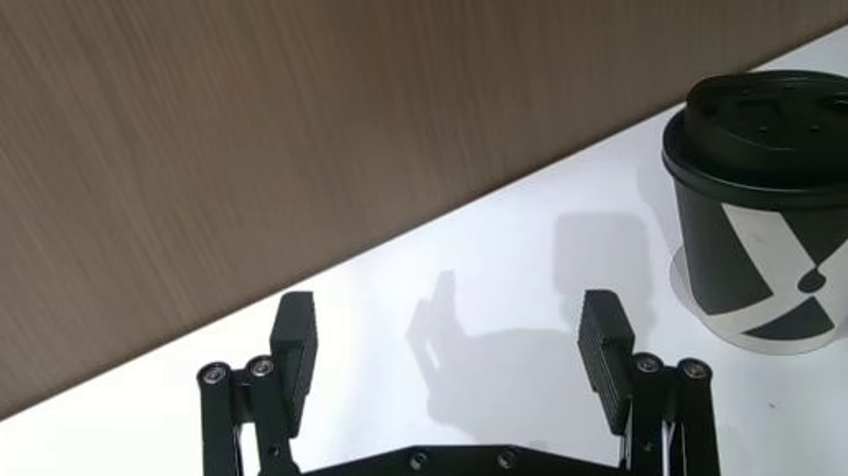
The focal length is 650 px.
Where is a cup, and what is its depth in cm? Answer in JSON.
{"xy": [787, 210], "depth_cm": 22.6}
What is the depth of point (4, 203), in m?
0.312
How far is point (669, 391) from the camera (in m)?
0.146
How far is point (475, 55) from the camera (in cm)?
40.2
